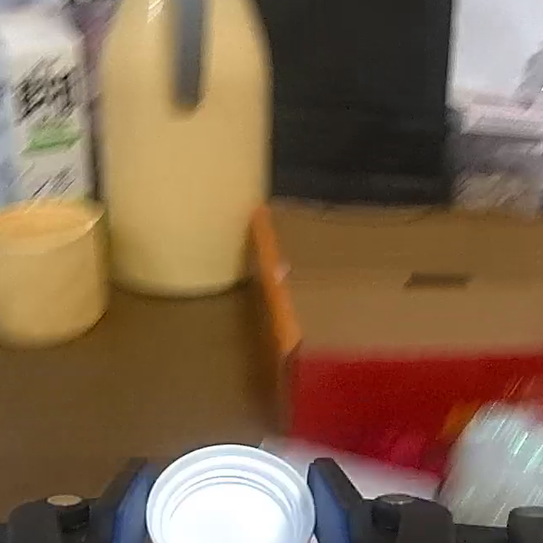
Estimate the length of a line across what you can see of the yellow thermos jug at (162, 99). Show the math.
True span ≈ 13.4 cm
Edges: (99, 101), (270, 98)
Span in the image = sqrt((270 - 99)^2 + (101 - 98)^2) = 171 px
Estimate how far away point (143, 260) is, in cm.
50.2
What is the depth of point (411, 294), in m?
0.513
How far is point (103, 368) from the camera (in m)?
0.417
